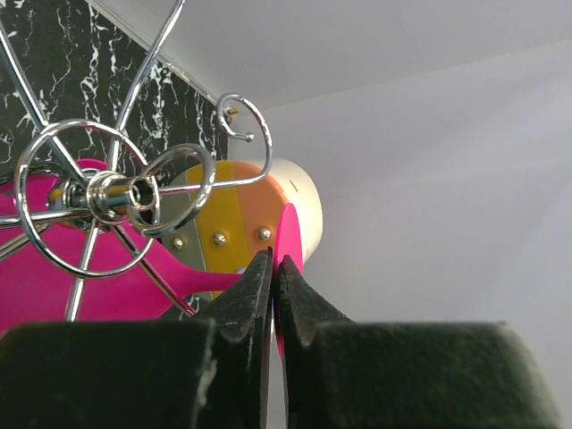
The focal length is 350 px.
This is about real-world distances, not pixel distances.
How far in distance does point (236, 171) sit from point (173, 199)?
12.2cm

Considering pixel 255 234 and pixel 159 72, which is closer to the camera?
pixel 255 234

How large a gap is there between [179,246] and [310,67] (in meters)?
0.473

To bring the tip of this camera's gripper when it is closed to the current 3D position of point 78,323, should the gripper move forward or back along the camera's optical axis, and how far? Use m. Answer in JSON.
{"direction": "back", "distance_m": 0.115}

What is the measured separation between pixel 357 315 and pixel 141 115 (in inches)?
21.58

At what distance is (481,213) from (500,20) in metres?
0.342

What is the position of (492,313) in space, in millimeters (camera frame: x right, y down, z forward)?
(369, 167, 599)

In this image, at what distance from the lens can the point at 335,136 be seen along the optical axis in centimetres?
80.6

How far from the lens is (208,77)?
0.778 m

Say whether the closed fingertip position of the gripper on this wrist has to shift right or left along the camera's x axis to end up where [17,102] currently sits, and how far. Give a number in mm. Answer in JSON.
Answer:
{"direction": "left", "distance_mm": 307}

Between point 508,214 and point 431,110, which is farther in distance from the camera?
point 431,110

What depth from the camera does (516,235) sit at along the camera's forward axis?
0.605 metres

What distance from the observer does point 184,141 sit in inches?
27.39

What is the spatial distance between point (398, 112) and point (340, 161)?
16.0 cm

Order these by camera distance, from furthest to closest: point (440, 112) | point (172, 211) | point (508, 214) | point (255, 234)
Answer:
point (440, 112) > point (508, 214) > point (172, 211) > point (255, 234)

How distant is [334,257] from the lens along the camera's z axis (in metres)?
0.743

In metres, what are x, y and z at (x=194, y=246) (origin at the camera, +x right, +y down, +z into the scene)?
(-0.134, 0.046, 0.553)

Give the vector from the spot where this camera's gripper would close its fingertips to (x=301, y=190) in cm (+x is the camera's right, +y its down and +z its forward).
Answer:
(3.7, -6.1, 41.3)

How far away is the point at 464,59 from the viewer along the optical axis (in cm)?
70.4

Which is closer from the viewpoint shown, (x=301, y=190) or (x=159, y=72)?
(x=301, y=190)

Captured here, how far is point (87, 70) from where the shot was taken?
0.502 m

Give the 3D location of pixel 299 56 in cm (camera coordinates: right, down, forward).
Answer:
(4.2, -32.8, 71.5)

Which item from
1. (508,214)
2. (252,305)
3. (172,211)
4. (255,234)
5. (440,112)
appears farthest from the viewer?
(440,112)

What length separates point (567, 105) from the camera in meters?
0.617

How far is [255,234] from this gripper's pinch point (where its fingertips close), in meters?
0.366

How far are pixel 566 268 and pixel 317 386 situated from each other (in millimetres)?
712

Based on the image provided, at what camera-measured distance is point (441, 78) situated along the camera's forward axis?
0.729m
